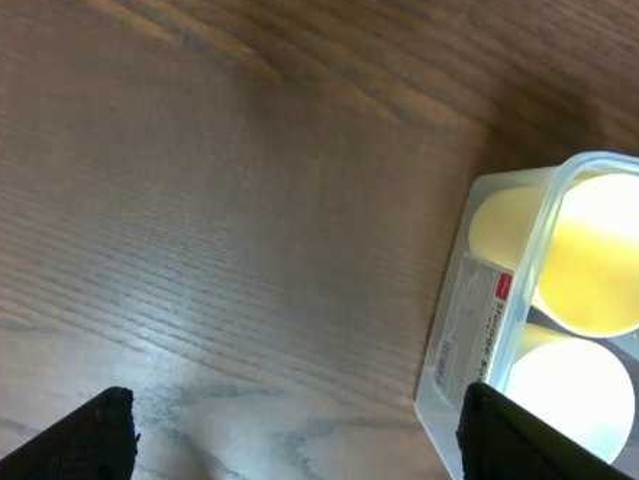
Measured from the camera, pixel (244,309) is 287 mm away.
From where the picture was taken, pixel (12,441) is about 274 mm away.
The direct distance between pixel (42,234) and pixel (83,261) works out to 27 mm.
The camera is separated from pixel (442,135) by 292 mm.
